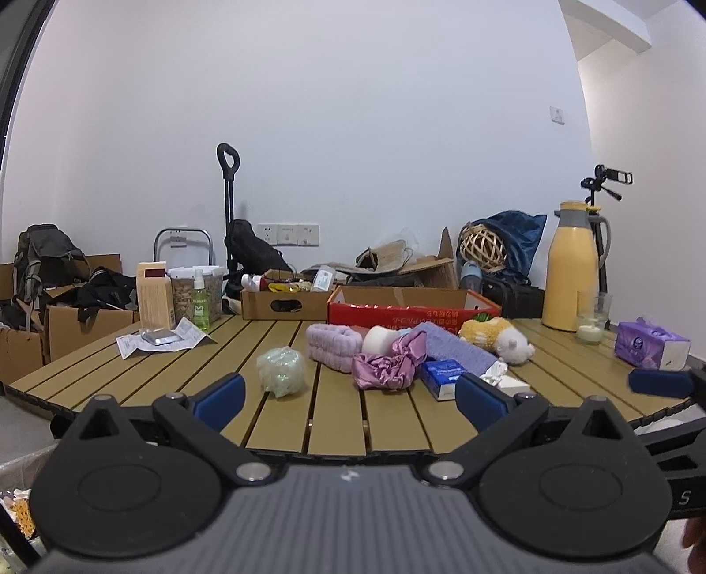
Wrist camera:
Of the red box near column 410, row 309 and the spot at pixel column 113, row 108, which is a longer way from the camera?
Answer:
spot at pixel column 113, row 108
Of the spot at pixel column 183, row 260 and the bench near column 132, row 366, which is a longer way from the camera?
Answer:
spot at pixel column 183, row 260
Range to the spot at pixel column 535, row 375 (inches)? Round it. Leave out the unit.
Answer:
17
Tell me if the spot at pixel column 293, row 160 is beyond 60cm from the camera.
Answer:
Yes.
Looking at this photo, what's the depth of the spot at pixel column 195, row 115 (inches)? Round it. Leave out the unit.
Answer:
48
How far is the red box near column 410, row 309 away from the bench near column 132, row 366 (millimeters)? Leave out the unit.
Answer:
482
